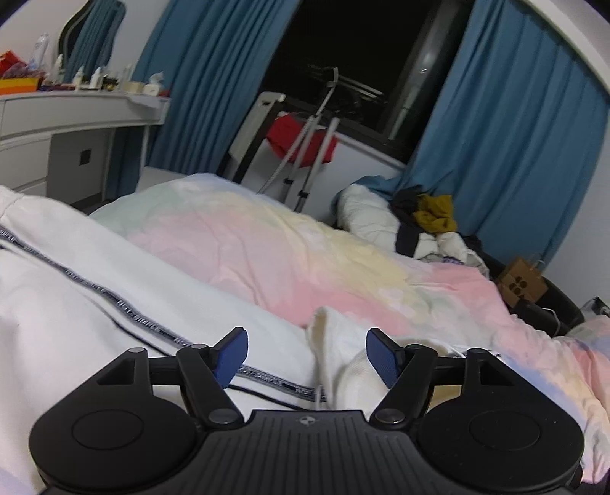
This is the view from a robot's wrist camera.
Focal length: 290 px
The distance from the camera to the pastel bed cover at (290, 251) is 0.476 m.
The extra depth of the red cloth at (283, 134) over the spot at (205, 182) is 0.799 m.
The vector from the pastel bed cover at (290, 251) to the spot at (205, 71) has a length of 1.607 m.
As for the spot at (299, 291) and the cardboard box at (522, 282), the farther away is the cardboard box at (522, 282).
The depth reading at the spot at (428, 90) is 1.459 m.
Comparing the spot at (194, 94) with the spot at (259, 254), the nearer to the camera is the spot at (259, 254).
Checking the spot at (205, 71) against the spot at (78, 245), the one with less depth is the spot at (78, 245).
